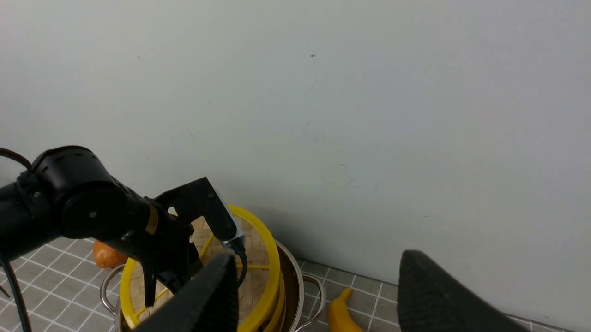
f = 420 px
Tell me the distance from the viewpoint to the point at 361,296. The point at 361,296 sits about 71.6 cm away.
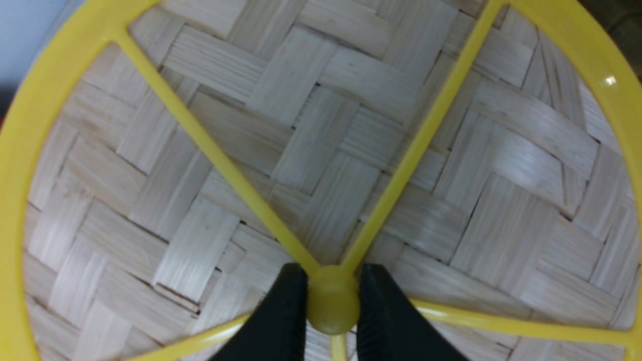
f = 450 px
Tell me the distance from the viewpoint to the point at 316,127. The point at 316,127 sits about 12.8 cm away.
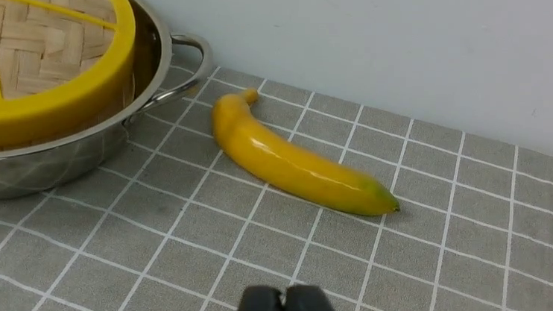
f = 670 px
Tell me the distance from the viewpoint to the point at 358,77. The point at 358,77 sits about 63.7 cm away.
